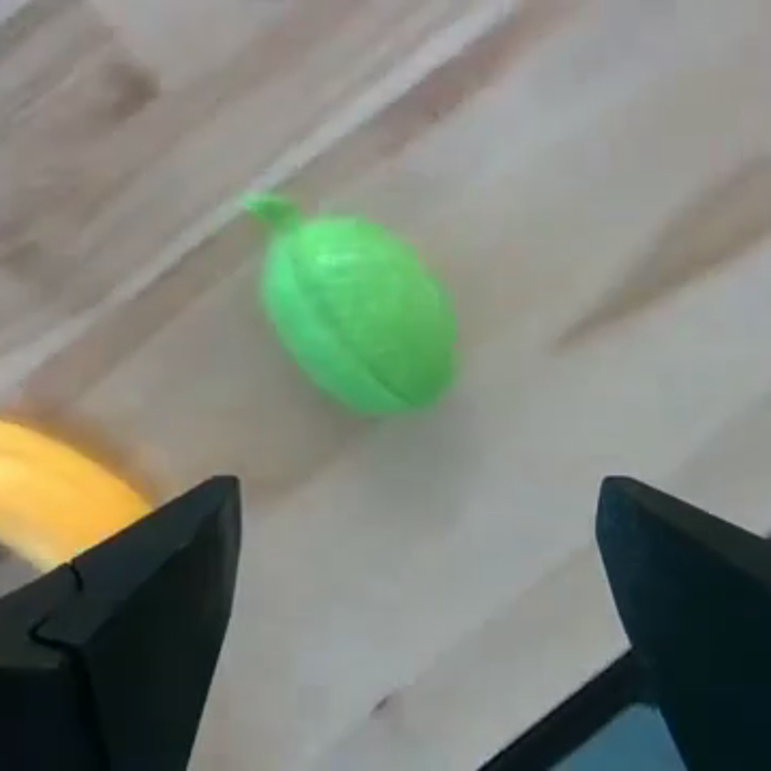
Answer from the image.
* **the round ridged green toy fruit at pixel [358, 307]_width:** 5 cm.
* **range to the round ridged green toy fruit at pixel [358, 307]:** 21 cm.
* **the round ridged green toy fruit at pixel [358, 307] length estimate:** 9 cm.
